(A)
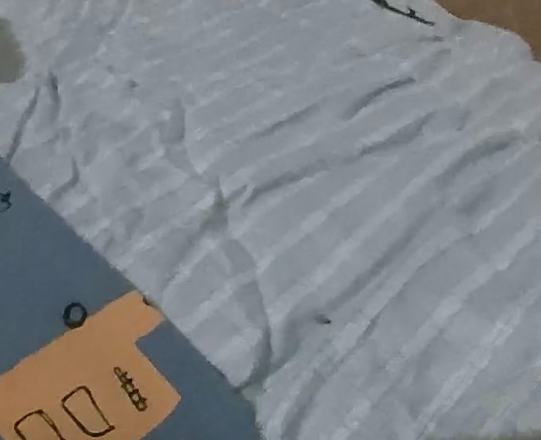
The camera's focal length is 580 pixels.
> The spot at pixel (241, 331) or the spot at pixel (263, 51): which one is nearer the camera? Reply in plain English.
In this photo, of the spot at pixel (241, 331) and the spot at pixel (263, 51), the one closer to the camera is the spot at pixel (241, 331).
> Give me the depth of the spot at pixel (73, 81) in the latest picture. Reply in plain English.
The spot at pixel (73, 81) in the latest picture is at a depth of 295 millimeters.
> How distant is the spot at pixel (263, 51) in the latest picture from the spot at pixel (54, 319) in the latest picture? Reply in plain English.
Straight-line distance, the spot at pixel (54, 319) in the latest picture to the spot at pixel (263, 51) in the latest picture: 202 millimeters.
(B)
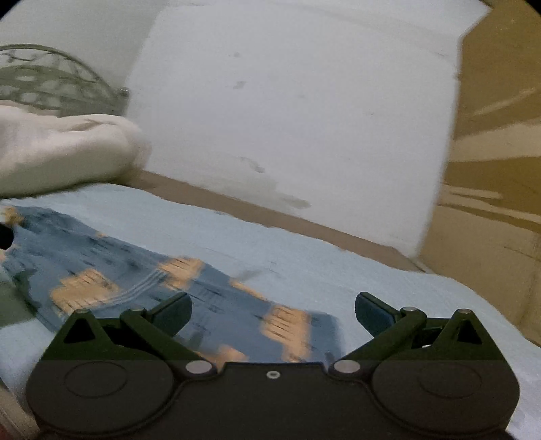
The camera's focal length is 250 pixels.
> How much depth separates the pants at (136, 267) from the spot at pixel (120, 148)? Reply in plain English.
The depth gap between the pants at (136, 267) and the farther spot at pixel (120, 148) is 490 millimeters.
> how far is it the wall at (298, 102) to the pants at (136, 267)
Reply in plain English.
The pants at (136, 267) lie at a distance from the wall at (298, 102) of about 1417 millimeters.
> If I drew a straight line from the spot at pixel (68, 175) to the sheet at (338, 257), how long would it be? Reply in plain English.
Measured in 3D, the distance from the spot at pixel (68, 175) to the sheet at (338, 257) is 725 millimeters.
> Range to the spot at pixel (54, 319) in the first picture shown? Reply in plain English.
The camera sees the spot at pixel (54, 319) in the first picture shown at a depth of 180 millimeters.
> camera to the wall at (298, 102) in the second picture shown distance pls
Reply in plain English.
Measured from the camera, the wall at (298, 102) in the second picture shown is 1369 millimeters away.
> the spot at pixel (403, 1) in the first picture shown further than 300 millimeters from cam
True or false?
true
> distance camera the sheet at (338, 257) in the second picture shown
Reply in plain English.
The distance from the camera to the sheet at (338, 257) in the second picture shown is 554 millimeters.
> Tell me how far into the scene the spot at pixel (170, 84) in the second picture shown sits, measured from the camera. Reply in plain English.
The z-distance from the camera to the spot at pixel (170, 84) in the second picture shown is 1463 millimeters.
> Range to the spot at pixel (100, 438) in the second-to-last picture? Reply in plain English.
The z-distance from the camera to the spot at pixel (100, 438) in the second-to-last picture is 148 millimeters.
